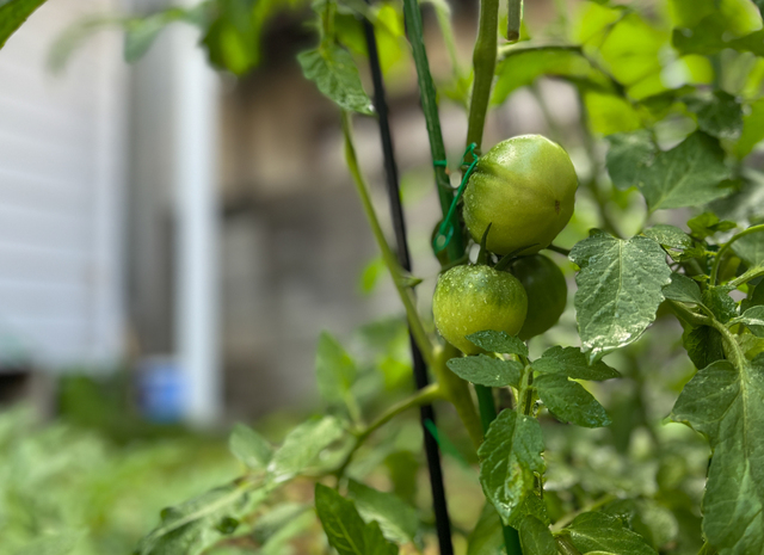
| the unripe tomato fruit located at (521, 195) width | 61 millimeters |
| larger camera distance the unripe tomato fruit located at (521, 195) or the plant stem located at (383, 245) | the plant stem |
| estimated depth of the green leaf located at (617, 289) | 351 millimeters |
| estimated depth of the green plant tie located at (460, 191) | 419 millimeters |
| point-to-point distance the unripe tomato fruit located at (521, 195)–the plant stem located at (383, 245) | 132 millimeters |
